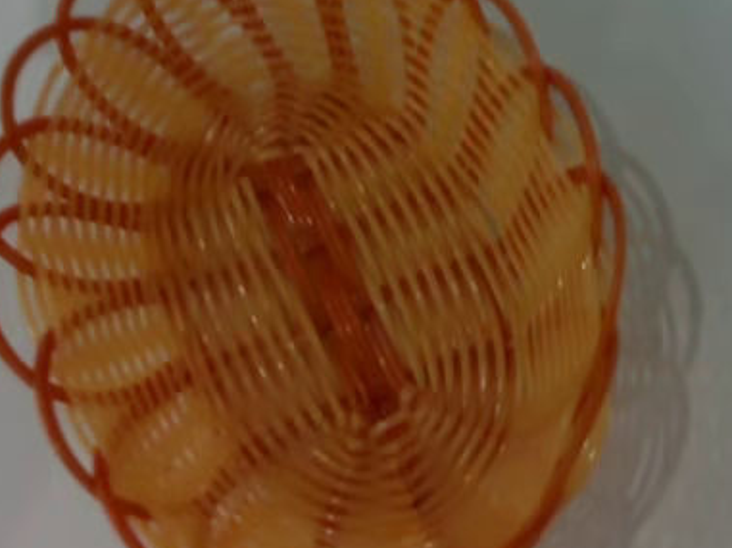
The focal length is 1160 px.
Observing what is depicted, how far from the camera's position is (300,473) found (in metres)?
0.26

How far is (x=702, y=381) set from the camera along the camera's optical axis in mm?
274

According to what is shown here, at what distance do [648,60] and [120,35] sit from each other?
141 mm

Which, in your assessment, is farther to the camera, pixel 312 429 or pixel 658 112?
pixel 658 112

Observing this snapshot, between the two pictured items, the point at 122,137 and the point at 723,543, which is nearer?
the point at 723,543

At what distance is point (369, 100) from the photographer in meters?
0.30

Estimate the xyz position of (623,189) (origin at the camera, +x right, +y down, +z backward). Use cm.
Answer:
(6.7, -2.2, -30.1)

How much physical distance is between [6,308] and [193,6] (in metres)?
0.09

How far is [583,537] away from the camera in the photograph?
26.6cm

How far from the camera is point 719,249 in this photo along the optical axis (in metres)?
0.29

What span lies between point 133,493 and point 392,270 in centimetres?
7.7

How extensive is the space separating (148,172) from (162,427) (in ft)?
0.23

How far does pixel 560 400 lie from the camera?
0.25m

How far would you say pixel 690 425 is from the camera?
10.64 inches

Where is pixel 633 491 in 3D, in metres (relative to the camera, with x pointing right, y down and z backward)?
(0.062, 0.050, -0.267)

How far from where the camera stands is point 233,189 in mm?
293

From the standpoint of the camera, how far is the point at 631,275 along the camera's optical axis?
0.29 meters

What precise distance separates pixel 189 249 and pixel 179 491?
63mm

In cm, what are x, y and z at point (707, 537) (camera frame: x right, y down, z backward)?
(7.6, 5.9, -25.9)

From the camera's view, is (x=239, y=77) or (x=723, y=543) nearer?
(x=723, y=543)

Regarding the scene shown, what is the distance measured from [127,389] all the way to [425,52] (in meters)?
0.11
